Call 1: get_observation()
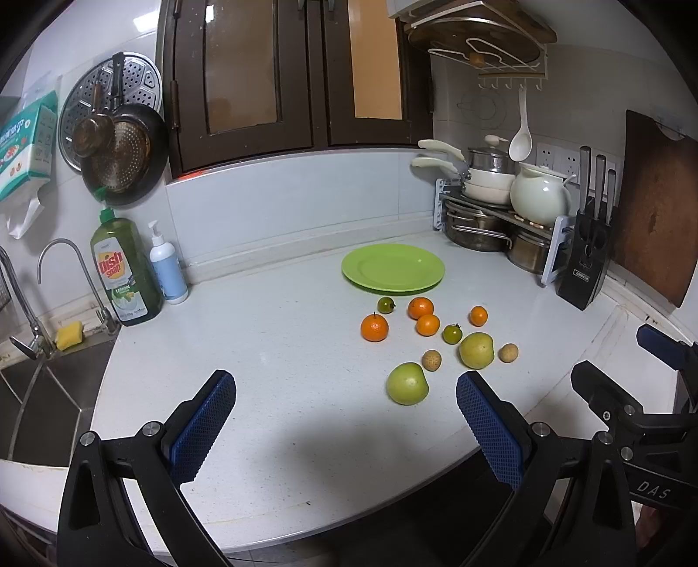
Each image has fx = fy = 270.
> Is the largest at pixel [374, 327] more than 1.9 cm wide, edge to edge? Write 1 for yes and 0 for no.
1
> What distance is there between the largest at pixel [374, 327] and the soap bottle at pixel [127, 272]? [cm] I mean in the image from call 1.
48.3 cm.
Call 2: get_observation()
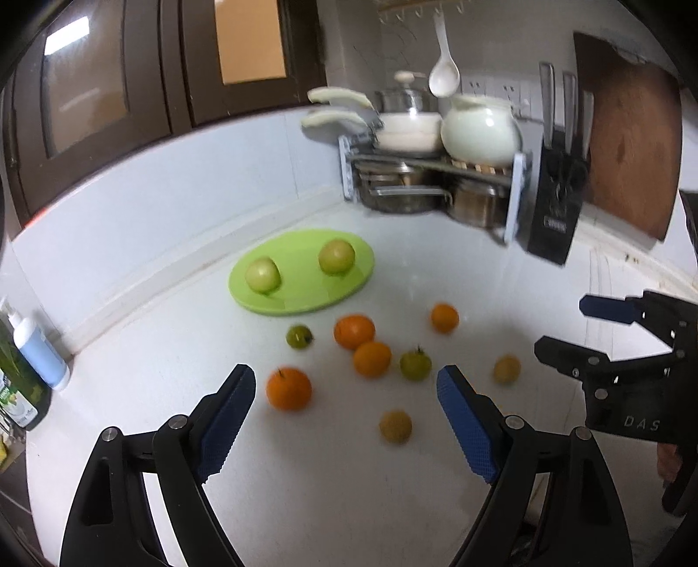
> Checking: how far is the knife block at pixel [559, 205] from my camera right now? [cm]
32.1 cm.
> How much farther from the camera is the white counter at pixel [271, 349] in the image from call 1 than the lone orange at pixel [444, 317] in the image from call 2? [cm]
12.0 cm.
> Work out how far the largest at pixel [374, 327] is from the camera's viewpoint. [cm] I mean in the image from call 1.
38.5 cm.
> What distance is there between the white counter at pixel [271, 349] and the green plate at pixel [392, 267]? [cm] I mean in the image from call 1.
32.6 cm.
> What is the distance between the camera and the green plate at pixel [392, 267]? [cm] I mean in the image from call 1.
58.9 cm.
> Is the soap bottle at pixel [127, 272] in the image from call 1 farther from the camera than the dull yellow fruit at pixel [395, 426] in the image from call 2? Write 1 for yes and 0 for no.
1
